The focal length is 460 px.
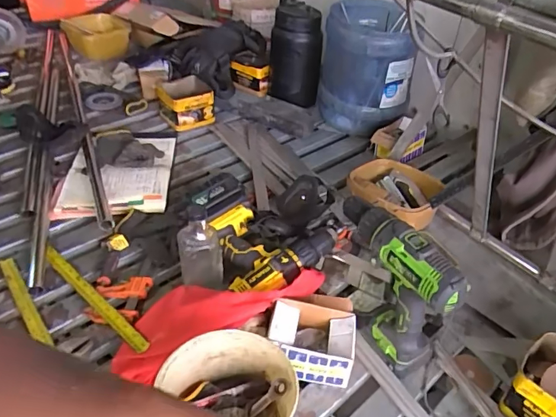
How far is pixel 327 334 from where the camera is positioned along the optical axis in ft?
2.377

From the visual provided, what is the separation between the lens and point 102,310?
76.7cm

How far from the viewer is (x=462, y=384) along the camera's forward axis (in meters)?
0.683

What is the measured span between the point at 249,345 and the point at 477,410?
350 mm

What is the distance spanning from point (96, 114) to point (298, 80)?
0.532 meters

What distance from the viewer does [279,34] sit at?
119.5 cm

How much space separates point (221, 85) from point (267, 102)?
127 mm

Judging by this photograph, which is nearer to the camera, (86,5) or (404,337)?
(404,337)

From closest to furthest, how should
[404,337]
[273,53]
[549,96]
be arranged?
[404,337] < [549,96] < [273,53]

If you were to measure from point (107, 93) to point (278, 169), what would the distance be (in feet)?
1.808

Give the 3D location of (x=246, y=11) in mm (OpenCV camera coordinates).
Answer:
(-96, -614, 1464)

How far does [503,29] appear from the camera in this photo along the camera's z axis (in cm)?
47.8

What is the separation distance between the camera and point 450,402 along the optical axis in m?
0.668

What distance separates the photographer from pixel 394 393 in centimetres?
67.7

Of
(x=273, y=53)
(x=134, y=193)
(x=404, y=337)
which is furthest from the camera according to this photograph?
(x=273, y=53)

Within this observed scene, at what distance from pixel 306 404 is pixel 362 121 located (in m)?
0.733

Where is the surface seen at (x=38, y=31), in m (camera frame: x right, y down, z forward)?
(-0.787, -0.590, 1.642)

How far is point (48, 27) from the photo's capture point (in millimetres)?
1592

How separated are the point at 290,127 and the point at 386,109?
25.1cm

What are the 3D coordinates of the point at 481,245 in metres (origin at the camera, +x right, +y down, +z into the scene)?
(0.412, 0.075, 0.901)

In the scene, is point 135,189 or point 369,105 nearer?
point 135,189

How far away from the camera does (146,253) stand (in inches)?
34.93

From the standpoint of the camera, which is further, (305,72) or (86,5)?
(86,5)
